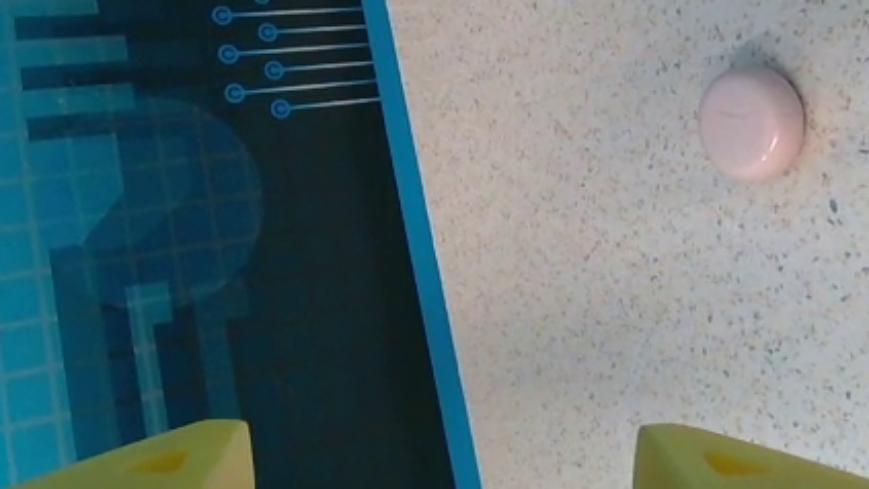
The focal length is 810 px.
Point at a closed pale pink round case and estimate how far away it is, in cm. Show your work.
Pixel: (752, 122)
Opposite edges: (752, 64), (752, 181)
Apparent size = 181 − 64 = 117 px
True size ≈ 4.9 cm
Depth = focal length × true size ÷ apparent size = 810 × 4.9 ÷ 117 = 33.9 cm
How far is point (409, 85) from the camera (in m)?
0.688
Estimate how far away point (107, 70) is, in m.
0.682
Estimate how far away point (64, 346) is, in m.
0.626
